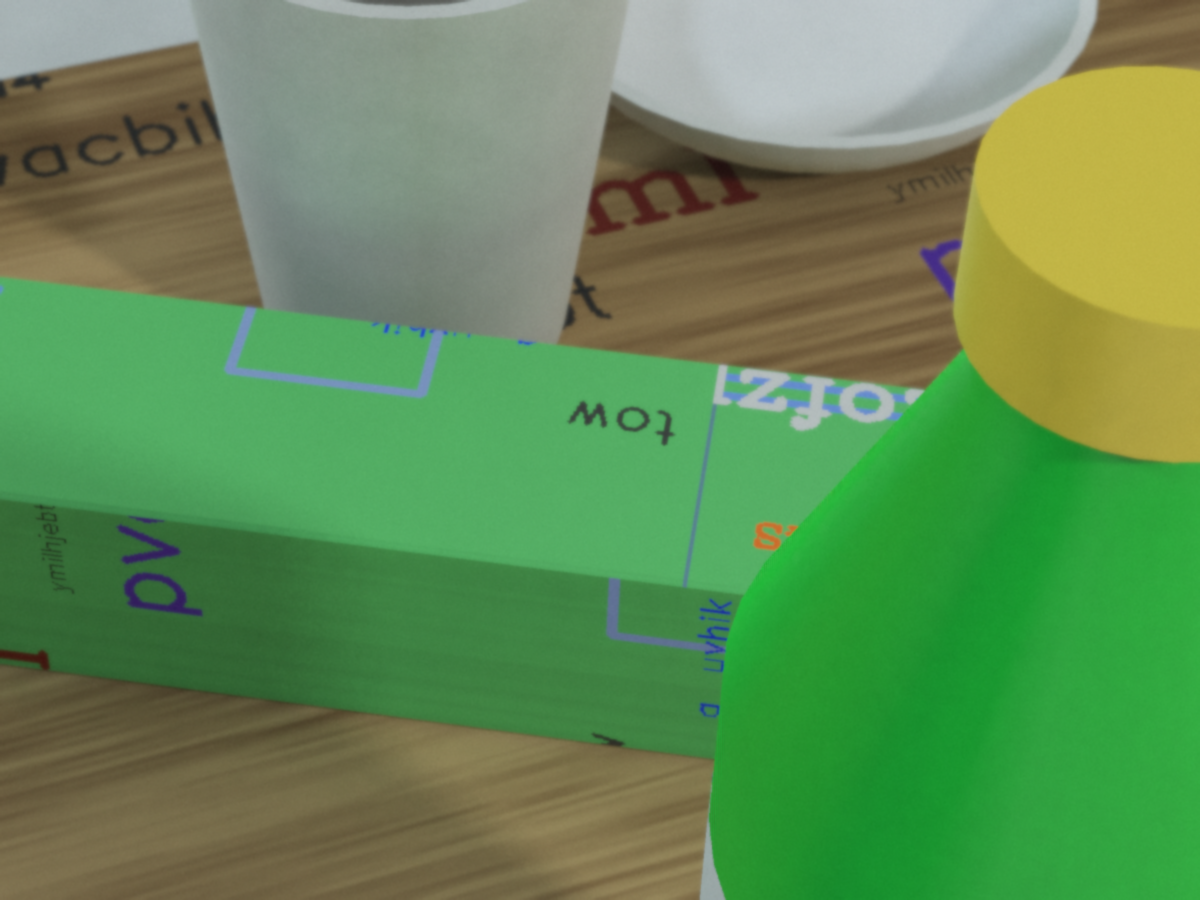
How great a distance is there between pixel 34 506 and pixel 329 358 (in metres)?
0.049

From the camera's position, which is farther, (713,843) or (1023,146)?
(713,843)

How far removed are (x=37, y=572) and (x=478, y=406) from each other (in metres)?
0.067

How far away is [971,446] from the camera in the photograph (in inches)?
8.43

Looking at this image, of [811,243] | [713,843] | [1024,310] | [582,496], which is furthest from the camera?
[811,243]

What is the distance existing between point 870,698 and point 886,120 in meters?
0.297

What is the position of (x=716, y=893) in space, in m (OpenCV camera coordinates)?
(0.011, 0.040, 0.253)

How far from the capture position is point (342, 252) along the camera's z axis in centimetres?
42.7

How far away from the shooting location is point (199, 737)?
40.5 centimetres

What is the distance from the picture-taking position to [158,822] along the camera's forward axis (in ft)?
1.294

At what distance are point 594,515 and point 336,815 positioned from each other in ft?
0.188

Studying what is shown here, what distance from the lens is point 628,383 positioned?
1.335ft

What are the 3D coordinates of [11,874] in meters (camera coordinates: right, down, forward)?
(-0.082, 0.059, 0.387)

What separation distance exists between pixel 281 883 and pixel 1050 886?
0.617 feet

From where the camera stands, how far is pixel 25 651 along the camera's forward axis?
41.0cm

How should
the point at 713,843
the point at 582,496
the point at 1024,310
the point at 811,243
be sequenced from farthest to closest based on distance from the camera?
the point at 811,243, the point at 582,496, the point at 713,843, the point at 1024,310

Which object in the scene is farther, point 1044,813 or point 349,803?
point 349,803

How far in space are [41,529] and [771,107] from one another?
0.178 metres

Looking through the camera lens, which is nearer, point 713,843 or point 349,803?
point 713,843

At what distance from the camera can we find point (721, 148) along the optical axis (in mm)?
477

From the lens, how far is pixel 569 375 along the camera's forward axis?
0.408 meters

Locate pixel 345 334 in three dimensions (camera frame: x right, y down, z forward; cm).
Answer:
(-3.8, -1.7, 41.2)

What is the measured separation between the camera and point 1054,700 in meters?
0.214
